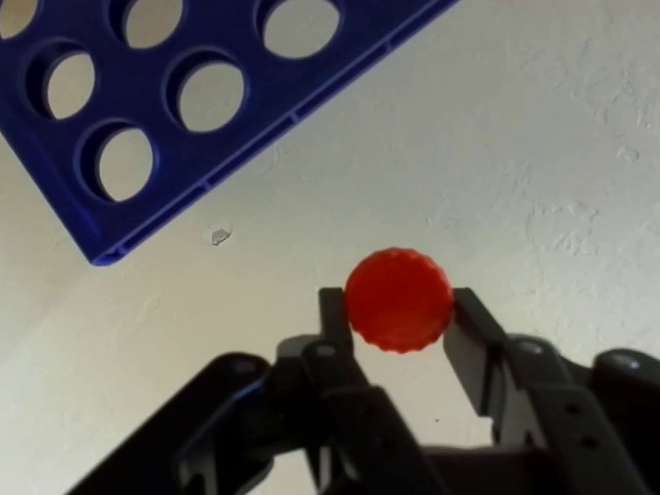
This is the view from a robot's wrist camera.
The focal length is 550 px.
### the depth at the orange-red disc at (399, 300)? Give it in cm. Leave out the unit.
15.2

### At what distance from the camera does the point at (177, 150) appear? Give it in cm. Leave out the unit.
16.4

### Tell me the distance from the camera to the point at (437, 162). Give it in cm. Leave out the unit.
35.3

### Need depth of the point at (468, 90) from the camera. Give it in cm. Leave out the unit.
35.3

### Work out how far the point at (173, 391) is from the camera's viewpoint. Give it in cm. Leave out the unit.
36.0

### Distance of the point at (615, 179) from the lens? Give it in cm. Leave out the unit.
34.5

